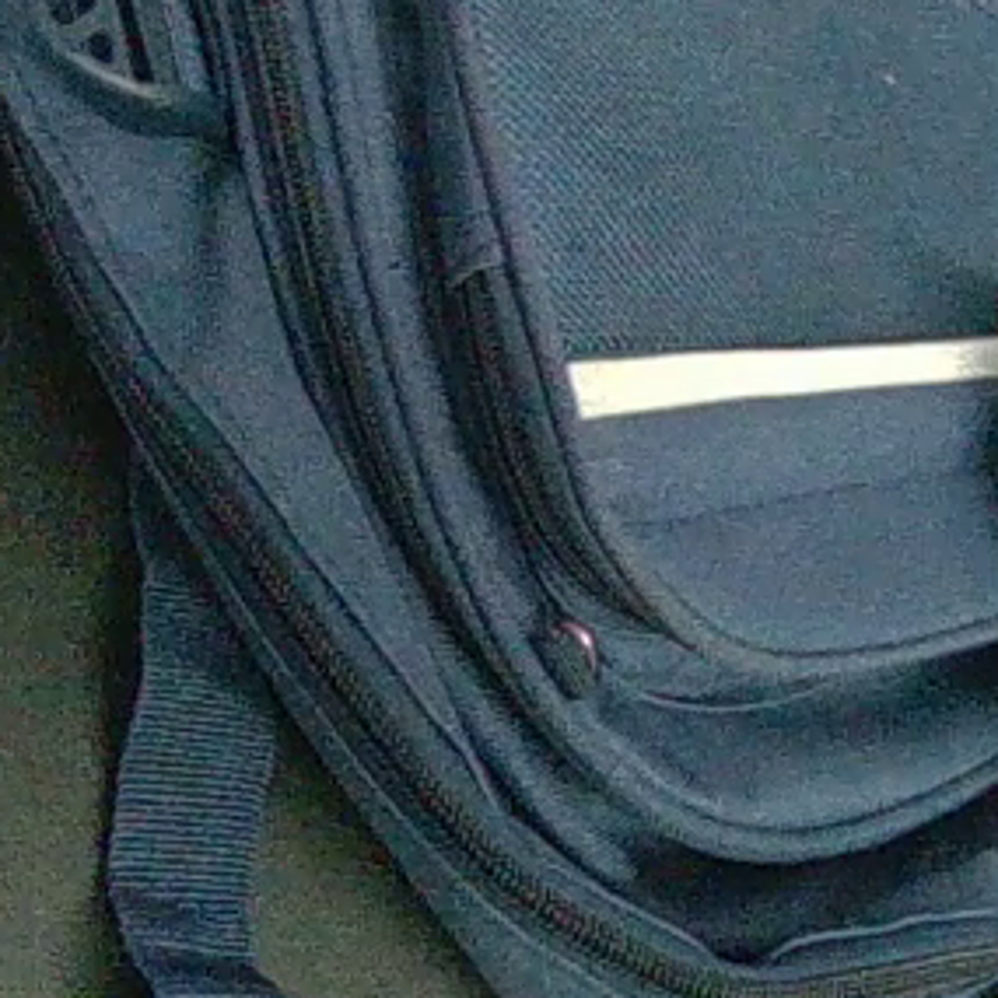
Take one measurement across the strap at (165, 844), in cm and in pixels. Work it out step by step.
Physical size: about 2.3 cm
Opposite edges: (105, 846), (256, 842)
Size in the image = sqrt((256 - 105)^2 + (846 - 842)^2) = 151 px
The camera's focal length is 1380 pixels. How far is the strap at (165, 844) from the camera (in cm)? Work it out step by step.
Depth = focal length * physical size / size in the image = 1380 * 2.3 / 151 = 21.0 cm
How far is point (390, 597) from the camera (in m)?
0.204
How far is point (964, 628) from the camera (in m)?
0.265
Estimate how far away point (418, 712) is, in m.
0.196
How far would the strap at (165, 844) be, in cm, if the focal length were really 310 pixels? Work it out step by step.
Depth = focal length * physical size / size in the image = 310 * 2.3 / 151 = 4.7 cm
